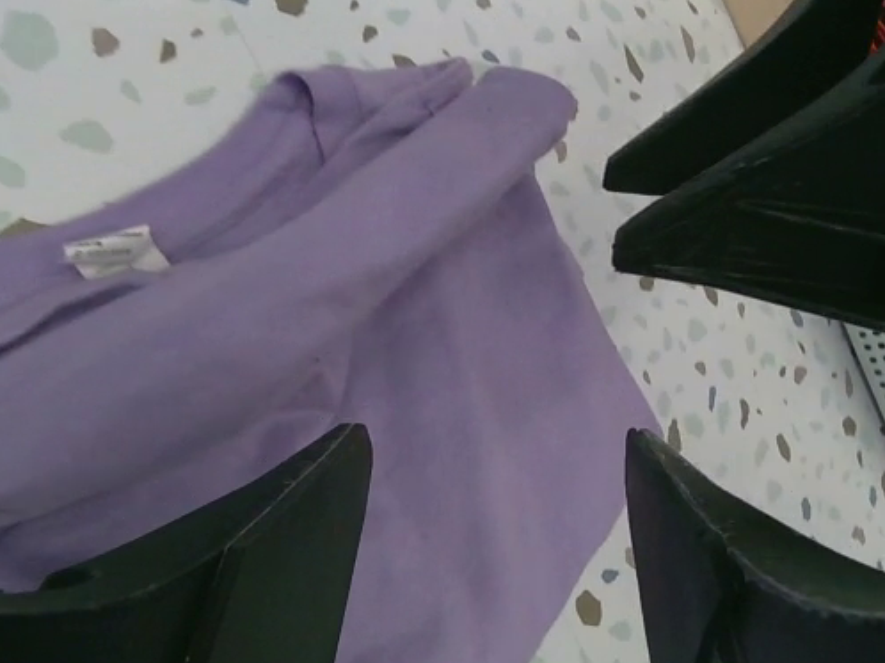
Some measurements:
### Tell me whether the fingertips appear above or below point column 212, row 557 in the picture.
The fingertips appear above point column 212, row 557 in the picture.

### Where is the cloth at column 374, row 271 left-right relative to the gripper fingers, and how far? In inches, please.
About 1.6 in to the left.

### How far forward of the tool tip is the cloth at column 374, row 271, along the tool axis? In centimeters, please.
That'd be 7.8 cm.

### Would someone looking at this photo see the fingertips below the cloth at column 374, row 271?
Yes.

